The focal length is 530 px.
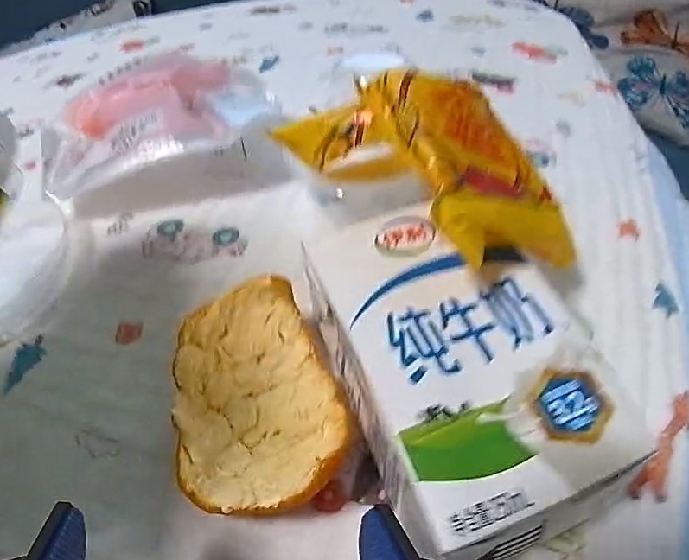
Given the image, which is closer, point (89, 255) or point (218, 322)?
point (218, 322)

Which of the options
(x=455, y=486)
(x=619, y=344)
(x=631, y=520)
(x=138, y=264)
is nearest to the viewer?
(x=455, y=486)

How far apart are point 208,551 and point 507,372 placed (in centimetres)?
10.0

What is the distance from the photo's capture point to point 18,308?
22.1cm

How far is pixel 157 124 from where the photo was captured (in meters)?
0.24

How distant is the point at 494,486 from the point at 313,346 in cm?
7.2

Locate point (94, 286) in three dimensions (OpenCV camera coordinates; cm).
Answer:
(-11.3, 0.1, 22.4)

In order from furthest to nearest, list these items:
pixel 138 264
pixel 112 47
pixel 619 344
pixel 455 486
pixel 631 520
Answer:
pixel 112 47
pixel 138 264
pixel 619 344
pixel 631 520
pixel 455 486

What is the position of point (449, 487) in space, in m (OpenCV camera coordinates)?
(0.025, 0.044, 0.110)

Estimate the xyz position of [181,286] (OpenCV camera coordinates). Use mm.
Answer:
(-68, 2, 219)

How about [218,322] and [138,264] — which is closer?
[218,322]

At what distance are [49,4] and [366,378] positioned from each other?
1.59 metres

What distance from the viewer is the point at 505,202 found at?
0.496ft

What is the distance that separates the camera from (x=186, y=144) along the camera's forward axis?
0.768 ft

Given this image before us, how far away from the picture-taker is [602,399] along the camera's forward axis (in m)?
0.12

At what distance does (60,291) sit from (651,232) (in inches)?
11.08

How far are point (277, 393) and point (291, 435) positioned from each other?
0.01 m

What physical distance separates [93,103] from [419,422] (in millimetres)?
245

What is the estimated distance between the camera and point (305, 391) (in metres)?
0.15

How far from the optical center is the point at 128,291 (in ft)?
0.72

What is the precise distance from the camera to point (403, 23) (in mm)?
427

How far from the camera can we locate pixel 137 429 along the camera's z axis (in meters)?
0.17

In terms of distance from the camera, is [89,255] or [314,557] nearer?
[314,557]
